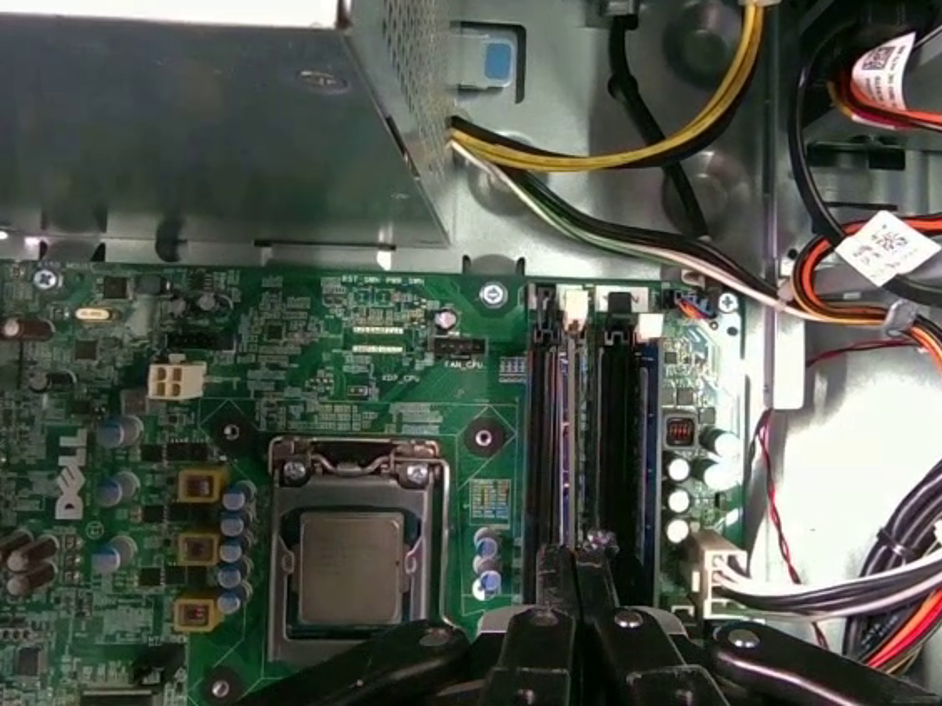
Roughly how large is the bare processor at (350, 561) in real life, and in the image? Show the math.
True span: about 3.4 cm
Opposite edges: (350, 511), (350, 628)
Apparent span = 628 - 511 = 117 px
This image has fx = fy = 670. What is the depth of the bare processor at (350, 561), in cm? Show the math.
Distance from the camera = focal length * true span / apparent span = 670 * 3.4 / 117 = 19.5 cm
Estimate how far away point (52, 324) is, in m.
0.20
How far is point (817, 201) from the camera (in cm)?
14.8
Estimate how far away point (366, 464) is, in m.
0.20
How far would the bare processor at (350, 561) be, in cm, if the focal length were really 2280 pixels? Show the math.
Distance from the camera = focal length * true span / apparent span = 2280 * 3.4 / 117 = 66.3 cm
